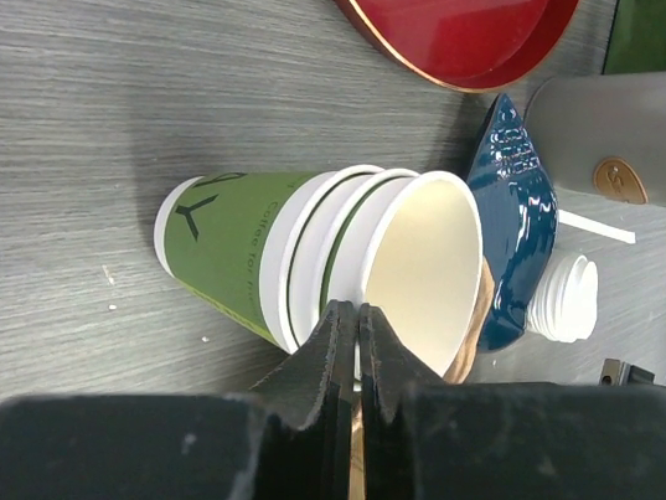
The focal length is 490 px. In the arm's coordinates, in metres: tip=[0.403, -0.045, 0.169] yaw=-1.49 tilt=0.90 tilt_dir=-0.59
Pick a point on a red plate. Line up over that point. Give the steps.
Red plate: at (465, 24)
Going straight down, the gripper lands at: (184, 235)
Offset right in the image ≈ 0.214 m
Offset up in the image ≈ 0.136 m
Image right, in the arm's axes = (cos(yaw), sin(yaw)) = (cos(-1.49), sin(-1.49)) = (0.081, -0.997)
Image up, in the arm's axes = (-sin(yaw), cos(yaw)) = (0.997, 0.081)
Move = offset right × image right + offset up × image up = 0.214 × (0.081, -0.997) + 0.136 × (0.997, 0.081) = (0.153, -0.202) m
New position = tip + move = (0.403, -0.045) + (0.153, -0.202) = (0.556, -0.247) m
Length of the move = √(0.153² + (-0.202)²) = 0.253 m
Lined up before the move (within 0.02 m)? 0.253 ≥ 0.02, so no
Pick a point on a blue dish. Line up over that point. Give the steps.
Blue dish: at (520, 235)
Going straight down, the gripper lands at: (184, 235)
Offset right in the image ≈ 0.286 m
Offset up in the image ≈ -0.029 m
Image right, in the arm's axes = (cos(yaw), sin(yaw)) = (cos(-1.49), sin(-1.49)) = (0.081, -0.997)
Image up, in the arm's axes = (-sin(yaw), cos(yaw)) = (0.997, 0.081)
Move = offset right × image right + offset up × image up = 0.286 × (0.081, -0.997) + (-0.029) × (0.997, 0.081) = (-0.006, -0.287) m
New position = tip + move = (0.403, -0.045) + (-0.006, -0.287) = (0.397, -0.332) m
Length of the move = √((-0.006)² + (-0.287)²) = 0.287 m
Lined up before the move (within 0.02 m)? 0.287 ≥ 0.02, so no
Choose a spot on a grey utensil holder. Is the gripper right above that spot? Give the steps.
Grey utensil holder: at (638, 147)
Going straight down, the gripper lands at: (184, 235)
Offset right in the image ≈ 0.306 m
Offset up in the image ≈ 0.048 m
Image right, in the arm's axes = (cos(yaw), sin(yaw)) = (cos(-1.49), sin(-1.49)) = (0.081, -0.997)
Image up, in the arm's axes = (-sin(yaw), cos(yaw)) = (0.997, 0.081)
Move = offset right × image right + offset up × image up = 0.306 × (0.081, -0.997) + 0.048 × (0.997, 0.081) = (0.073, -0.301) m
New position = tip + move = (0.403, -0.045) + (0.073, -0.301) = (0.476, -0.346) m
Length of the move = √(0.073² + (-0.301)²) = 0.310 m
Lined up (within 0.02 m)? 0.310 ≥ 0.02, so no
